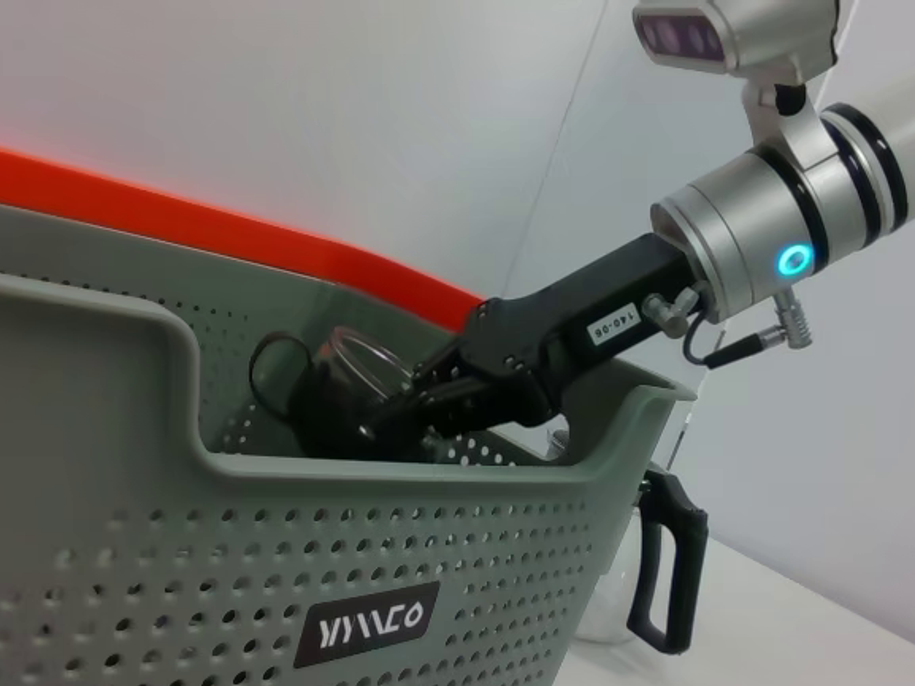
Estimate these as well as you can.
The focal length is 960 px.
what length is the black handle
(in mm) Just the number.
107
